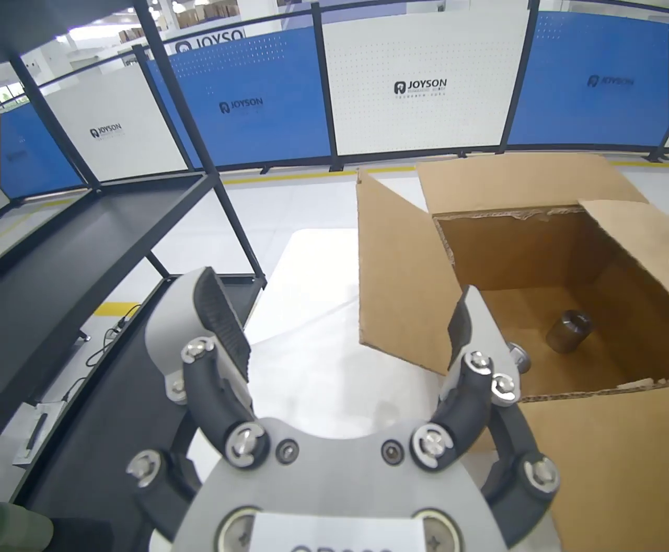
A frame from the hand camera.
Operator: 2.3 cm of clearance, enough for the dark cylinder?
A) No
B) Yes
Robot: A)
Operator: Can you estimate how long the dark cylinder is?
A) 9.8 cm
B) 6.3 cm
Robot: B)
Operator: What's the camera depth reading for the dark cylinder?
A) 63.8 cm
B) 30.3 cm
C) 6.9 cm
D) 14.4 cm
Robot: B)
